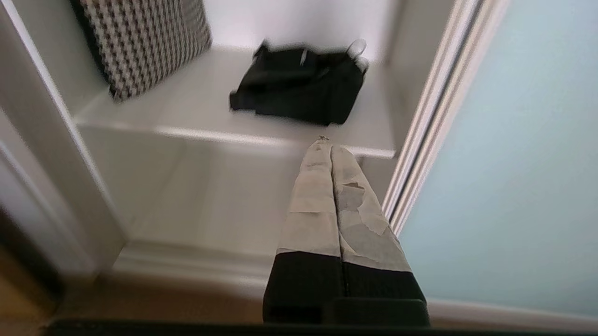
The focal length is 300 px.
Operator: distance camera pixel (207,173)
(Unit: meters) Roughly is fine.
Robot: 1.17
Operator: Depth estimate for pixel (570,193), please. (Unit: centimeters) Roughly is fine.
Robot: 53
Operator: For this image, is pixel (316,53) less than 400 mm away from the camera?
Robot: No
